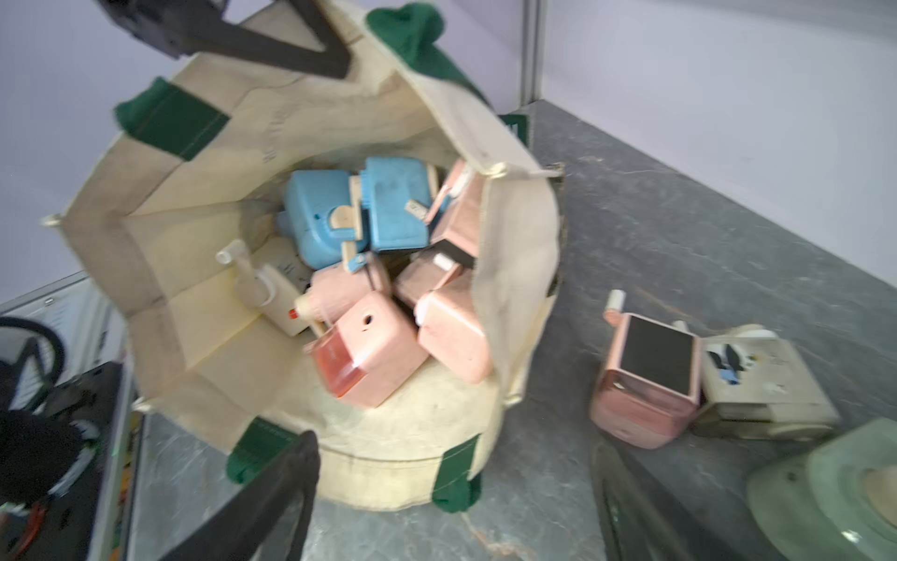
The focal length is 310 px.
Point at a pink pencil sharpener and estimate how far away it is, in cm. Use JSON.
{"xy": [646, 398], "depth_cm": 20.9}
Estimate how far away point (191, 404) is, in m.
0.21
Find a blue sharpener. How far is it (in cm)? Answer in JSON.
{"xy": [316, 188], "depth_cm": 28.6}
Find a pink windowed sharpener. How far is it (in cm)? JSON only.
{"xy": [369, 353], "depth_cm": 24.6}
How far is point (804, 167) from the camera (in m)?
0.34
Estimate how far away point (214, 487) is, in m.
0.28
